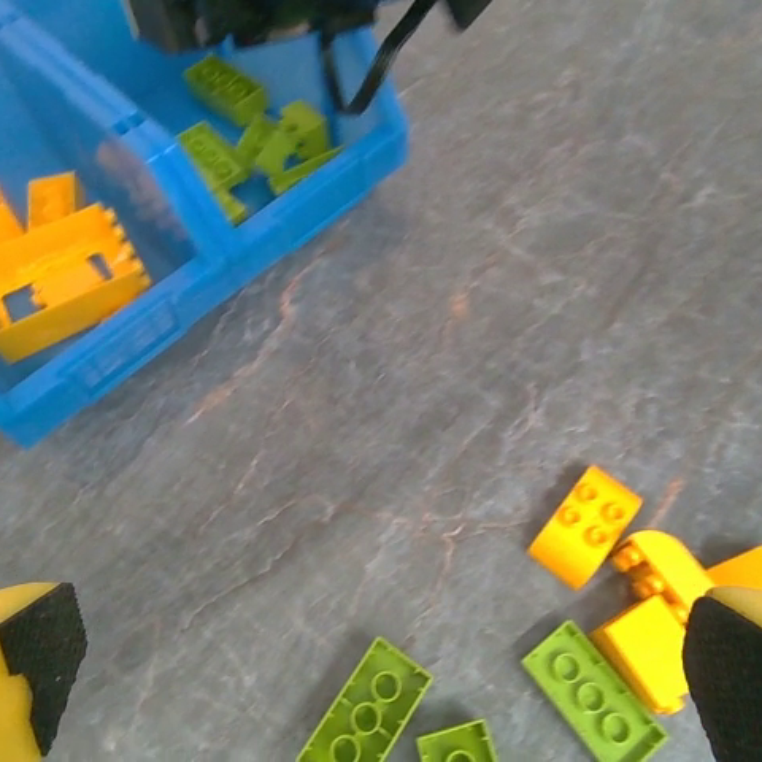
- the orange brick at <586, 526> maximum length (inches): 2
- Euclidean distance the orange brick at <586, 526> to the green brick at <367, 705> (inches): 5
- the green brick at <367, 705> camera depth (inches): 11
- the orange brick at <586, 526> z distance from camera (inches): 13
